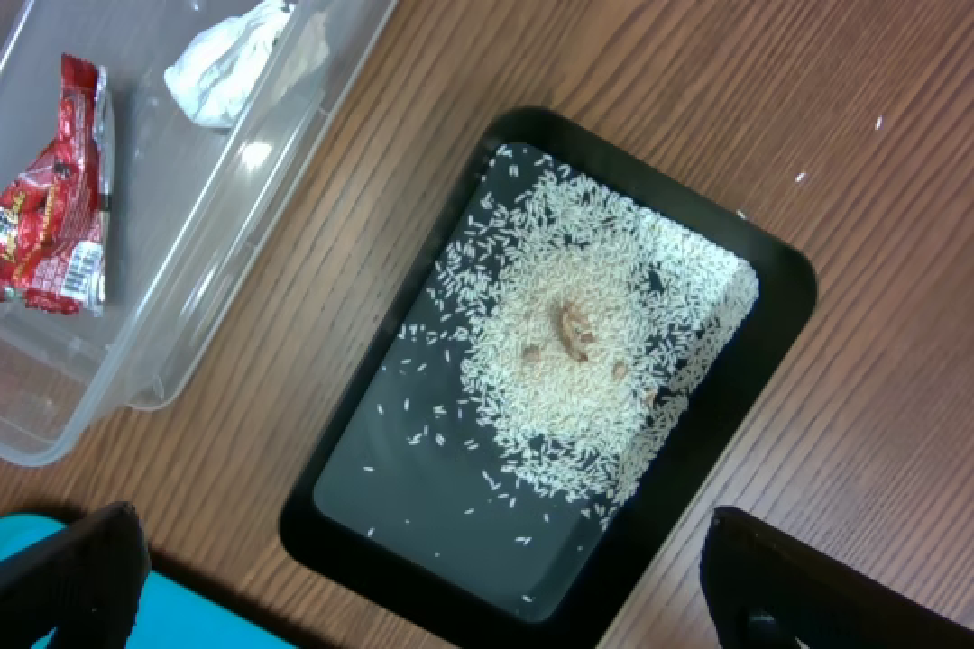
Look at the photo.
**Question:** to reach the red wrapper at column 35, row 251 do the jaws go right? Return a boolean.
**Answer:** false

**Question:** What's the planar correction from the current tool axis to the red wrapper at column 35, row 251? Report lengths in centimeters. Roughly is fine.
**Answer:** 20 cm left / 2 cm down

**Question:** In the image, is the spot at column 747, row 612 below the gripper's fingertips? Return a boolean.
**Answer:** true

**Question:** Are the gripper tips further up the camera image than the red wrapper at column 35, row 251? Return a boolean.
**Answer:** false

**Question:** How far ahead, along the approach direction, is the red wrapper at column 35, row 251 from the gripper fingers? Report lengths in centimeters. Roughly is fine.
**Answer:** 22 cm

